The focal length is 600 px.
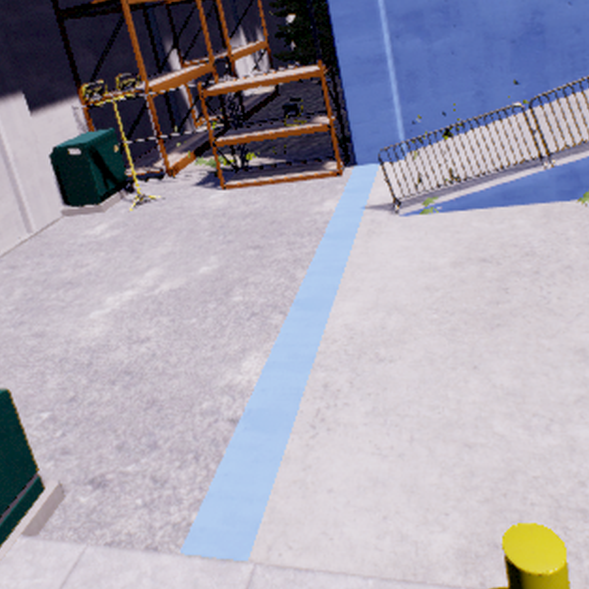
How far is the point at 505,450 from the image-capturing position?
15.7 feet

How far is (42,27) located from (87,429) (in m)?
10.5

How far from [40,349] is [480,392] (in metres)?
5.20

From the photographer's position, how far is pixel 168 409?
6.00 metres

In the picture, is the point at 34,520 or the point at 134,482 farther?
the point at 134,482

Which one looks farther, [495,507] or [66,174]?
[66,174]

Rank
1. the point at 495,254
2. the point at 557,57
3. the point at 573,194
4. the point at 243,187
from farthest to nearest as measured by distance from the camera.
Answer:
the point at 243,187, the point at 557,57, the point at 573,194, the point at 495,254

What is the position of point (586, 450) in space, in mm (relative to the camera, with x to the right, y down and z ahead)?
(1984, 1007, 4672)

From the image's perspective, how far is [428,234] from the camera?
330 inches

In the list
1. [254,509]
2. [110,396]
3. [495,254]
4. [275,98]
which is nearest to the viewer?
[254,509]

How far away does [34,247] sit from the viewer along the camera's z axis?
11355 mm

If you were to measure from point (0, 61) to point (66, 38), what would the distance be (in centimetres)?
263

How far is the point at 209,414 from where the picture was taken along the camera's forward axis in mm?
5818

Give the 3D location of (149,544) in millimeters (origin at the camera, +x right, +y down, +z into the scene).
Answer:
(-1061, 1715, 4634)

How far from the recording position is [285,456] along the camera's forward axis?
16.8 ft

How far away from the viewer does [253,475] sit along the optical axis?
4.99 meters

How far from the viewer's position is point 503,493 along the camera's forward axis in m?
4.47

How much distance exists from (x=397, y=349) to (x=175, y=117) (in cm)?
1473

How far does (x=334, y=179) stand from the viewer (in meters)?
11.6

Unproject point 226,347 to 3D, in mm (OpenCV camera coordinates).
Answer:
(-778, 518, 6815)

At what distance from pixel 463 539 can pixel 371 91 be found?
8.81m

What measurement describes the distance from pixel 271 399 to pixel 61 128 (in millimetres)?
10188

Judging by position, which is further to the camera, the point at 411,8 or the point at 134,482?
the point at 411,8
